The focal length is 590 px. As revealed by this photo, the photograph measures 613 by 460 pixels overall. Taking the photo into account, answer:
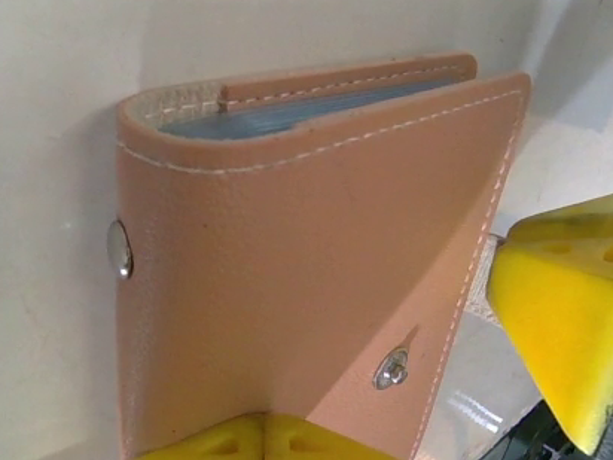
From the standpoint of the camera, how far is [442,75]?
109mm

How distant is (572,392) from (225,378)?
0.07m

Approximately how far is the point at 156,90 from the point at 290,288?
0.03 m

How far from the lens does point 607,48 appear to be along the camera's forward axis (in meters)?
0.17

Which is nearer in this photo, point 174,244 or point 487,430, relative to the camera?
point 174,244

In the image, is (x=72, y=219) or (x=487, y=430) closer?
(x=72, y=219)

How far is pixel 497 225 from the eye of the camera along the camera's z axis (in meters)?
0.17

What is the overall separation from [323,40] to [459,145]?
2.8 cm

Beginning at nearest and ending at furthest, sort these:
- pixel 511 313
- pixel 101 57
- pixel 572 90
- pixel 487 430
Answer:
pixel 101 57 < pixel 511 313 < pixel 572 90 < pixel 487 430

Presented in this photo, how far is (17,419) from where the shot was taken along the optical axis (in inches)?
2.78

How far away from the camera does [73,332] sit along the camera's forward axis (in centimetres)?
7.2

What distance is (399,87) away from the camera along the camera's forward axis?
0.10 metres

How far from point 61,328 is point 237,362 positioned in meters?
0.02

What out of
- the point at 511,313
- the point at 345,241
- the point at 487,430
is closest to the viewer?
the point at 345,241

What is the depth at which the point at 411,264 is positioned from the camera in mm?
101

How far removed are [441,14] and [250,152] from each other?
0.198 ft

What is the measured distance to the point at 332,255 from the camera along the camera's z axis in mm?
81

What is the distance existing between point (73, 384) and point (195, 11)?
50mm

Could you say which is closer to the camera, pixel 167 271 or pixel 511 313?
pixel 167 271

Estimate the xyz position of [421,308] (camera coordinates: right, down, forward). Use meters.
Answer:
(0.022, 0.015, 0.113)

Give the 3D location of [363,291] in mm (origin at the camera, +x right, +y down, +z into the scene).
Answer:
(9, 9, 92)

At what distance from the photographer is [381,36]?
0.309ft

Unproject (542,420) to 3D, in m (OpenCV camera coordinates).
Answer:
(0.132, 0.107, 0.341)
